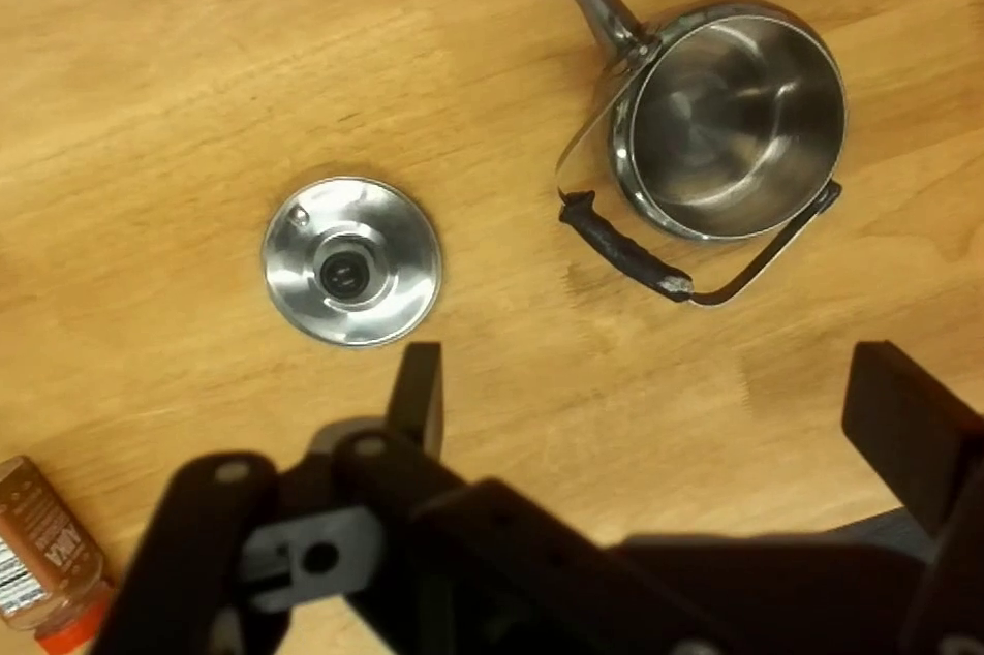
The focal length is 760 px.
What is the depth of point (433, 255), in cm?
40.8
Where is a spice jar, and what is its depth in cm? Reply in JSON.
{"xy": [4, 527], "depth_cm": 40.1}
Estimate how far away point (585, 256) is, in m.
0.423
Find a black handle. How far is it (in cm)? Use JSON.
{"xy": [620, 250], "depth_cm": 35.5}
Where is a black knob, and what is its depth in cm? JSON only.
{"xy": [344, 271], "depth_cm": 38.7}
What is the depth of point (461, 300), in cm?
42.6
